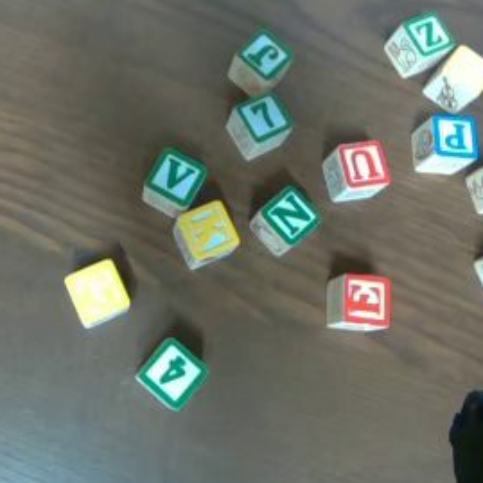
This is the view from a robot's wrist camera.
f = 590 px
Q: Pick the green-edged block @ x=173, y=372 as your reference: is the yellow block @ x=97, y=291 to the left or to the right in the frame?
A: left
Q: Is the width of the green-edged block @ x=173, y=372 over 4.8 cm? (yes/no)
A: no
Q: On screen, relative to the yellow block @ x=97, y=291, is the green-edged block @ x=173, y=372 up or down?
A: down
